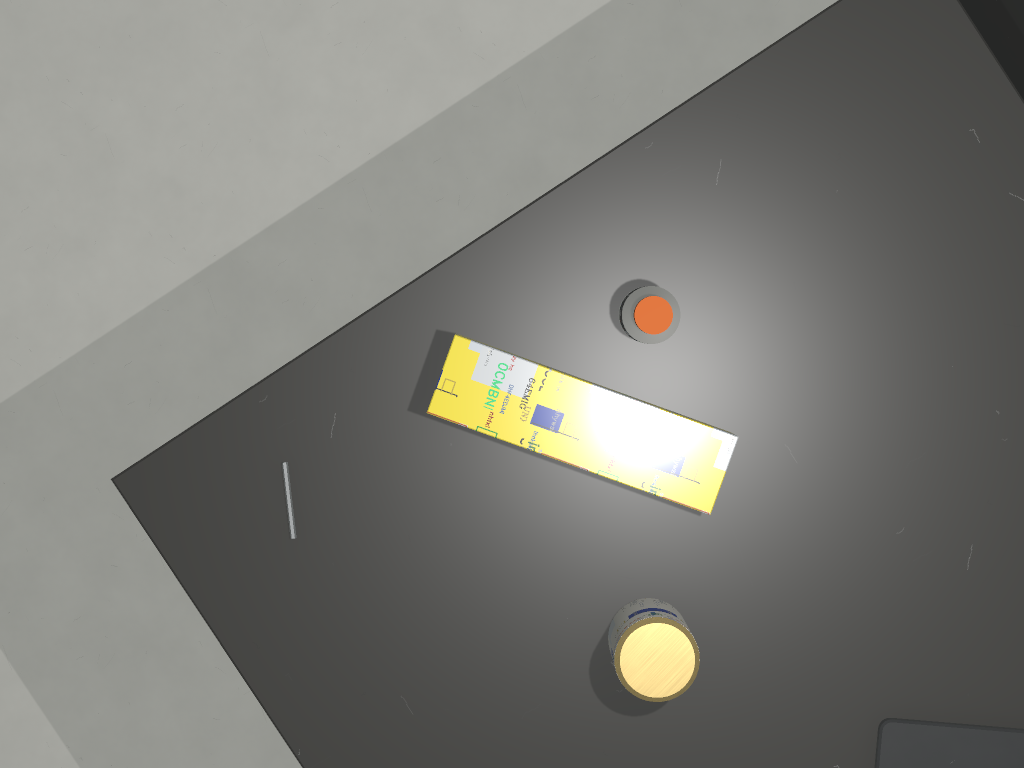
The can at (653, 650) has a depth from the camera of 6 ft.
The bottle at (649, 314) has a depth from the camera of 6 ft.
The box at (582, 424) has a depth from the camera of 6 ft.
